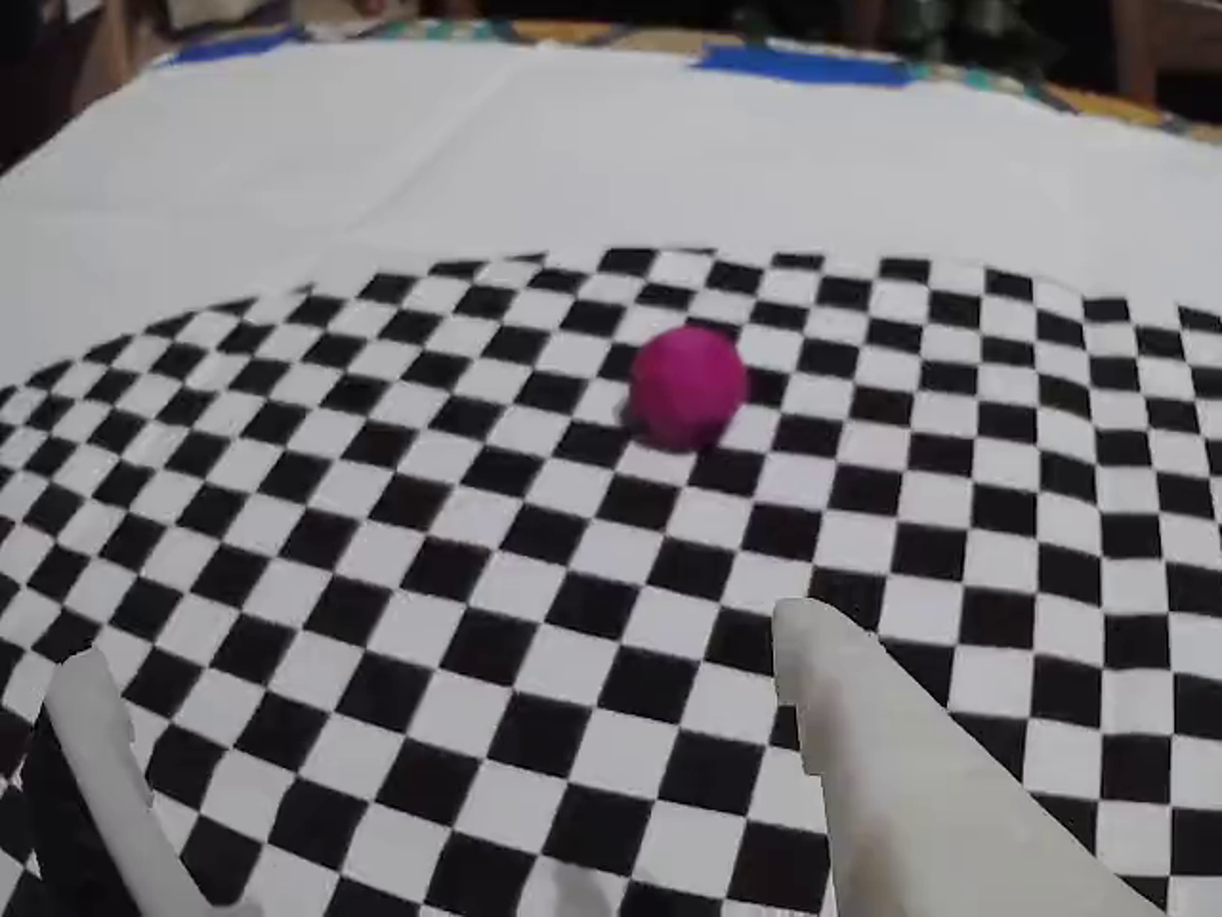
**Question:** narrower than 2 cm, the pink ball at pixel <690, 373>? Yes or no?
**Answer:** No.

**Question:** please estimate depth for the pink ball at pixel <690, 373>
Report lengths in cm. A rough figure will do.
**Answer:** 29

